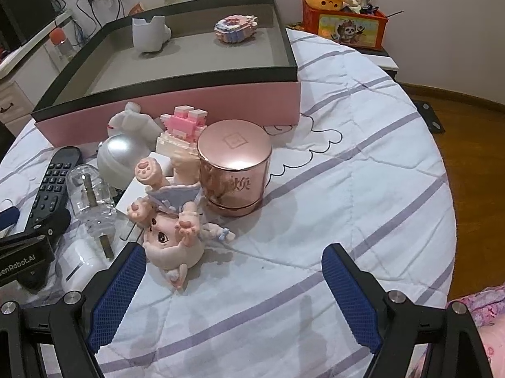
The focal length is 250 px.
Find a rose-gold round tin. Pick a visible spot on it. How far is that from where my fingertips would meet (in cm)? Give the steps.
Where the fingertips would meet: at (234, 248), depth ≈ 12.9 cm
Rose-gold round tin: at (236, 149), depth ≈ 14.7 cm
Ahead = object depth - fingertip depth = 14.7 - 12.9 = 1.8 cm
Right of the fingertips ≈ 0.1 cm
Down from the fingertips ≈ -5.4 cm
Distance = sqrt(ahead^2 + right^2 + down^2) = sqrt(1.8^2 + 0.1^2 + (-5.4)^2) = 5.7 cm
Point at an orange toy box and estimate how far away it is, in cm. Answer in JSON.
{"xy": [358, 30], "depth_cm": 76.4}
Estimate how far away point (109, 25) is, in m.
0.329
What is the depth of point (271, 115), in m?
0.206
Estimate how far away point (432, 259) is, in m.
0.131
